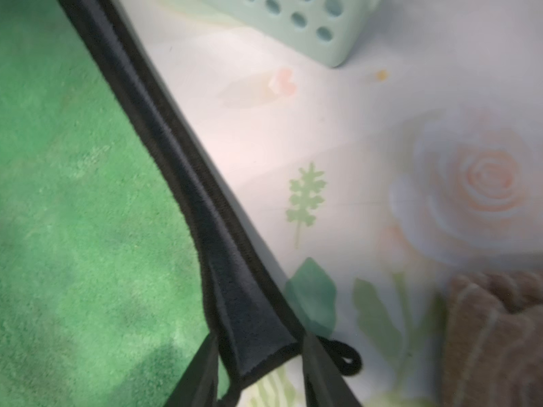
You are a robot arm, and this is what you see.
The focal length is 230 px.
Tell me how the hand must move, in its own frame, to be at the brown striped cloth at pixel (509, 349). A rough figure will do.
right by 0.13 m, then down by 0.02 m, then forward by 0.01 m
